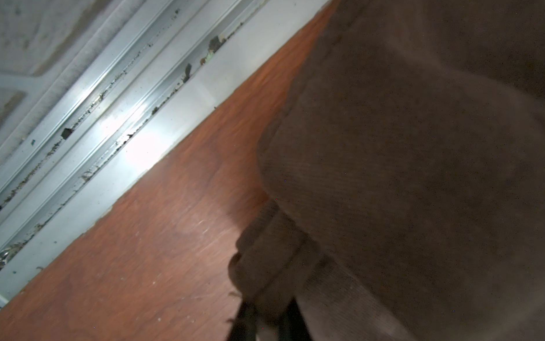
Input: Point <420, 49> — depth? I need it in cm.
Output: about 8.6 centimeters
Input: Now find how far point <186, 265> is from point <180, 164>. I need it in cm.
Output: about 5.5 centimeters
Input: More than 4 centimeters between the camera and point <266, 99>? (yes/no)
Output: yes
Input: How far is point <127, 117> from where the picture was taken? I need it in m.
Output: about 0.106 meters
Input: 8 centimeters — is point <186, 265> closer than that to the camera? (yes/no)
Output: no
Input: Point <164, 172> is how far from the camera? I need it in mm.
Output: about 101 millimeters
